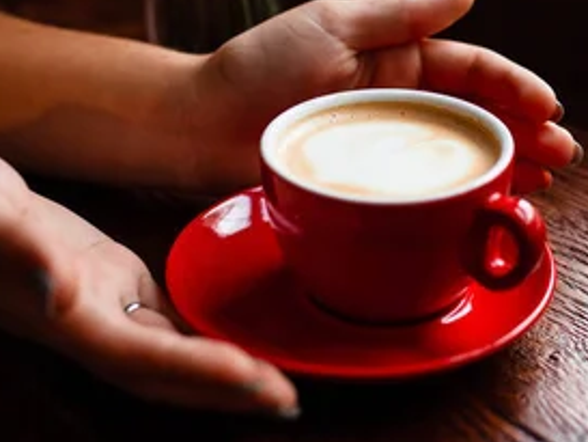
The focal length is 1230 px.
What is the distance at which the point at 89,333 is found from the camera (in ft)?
1.59

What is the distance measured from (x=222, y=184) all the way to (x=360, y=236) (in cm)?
17

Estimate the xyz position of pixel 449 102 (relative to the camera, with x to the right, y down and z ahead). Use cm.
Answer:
(7, -6, 57)

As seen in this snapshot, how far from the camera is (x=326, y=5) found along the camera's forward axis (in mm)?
625

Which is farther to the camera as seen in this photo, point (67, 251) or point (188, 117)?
point (188, 117)

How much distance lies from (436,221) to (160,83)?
230mm

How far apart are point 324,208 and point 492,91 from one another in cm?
16

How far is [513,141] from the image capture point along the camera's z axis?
1.89 feet

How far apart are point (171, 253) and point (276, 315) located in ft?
0.21

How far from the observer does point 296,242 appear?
526mm

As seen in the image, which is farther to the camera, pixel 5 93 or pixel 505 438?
pixel 5 93

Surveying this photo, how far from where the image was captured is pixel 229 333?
524 mm

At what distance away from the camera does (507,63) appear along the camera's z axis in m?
0.62

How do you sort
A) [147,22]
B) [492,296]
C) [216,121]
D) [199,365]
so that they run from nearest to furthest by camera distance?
[199,365]
[492,296]
[216,121]
[147,22]

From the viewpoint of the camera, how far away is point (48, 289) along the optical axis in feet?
1.58

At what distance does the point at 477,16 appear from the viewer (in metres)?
0.84

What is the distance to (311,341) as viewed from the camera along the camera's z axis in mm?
520

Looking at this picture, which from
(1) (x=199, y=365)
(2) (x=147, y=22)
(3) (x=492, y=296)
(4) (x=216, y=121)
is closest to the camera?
(1) (x=199, y=365)

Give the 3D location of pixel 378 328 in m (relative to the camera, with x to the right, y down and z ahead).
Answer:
(0.04, 0.05, 0.53)

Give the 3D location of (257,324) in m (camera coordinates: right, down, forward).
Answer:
(-0.02, 0.04, 0.53)

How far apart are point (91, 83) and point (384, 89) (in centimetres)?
18

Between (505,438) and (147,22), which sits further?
(147,22)

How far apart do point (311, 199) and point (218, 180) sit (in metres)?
0.16
